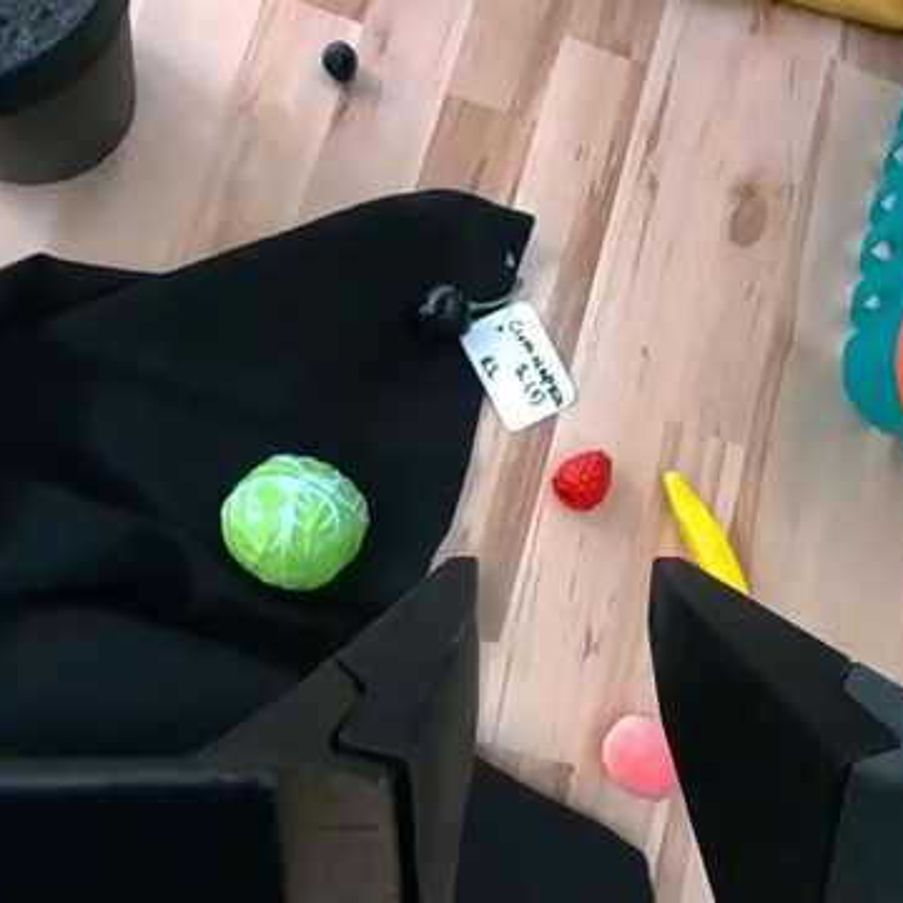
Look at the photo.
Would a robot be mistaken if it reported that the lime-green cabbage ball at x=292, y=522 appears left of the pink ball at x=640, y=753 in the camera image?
no
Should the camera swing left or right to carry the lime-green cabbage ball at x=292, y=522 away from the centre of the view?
right
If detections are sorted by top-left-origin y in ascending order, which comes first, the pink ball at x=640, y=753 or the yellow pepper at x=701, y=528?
the yellow pepper
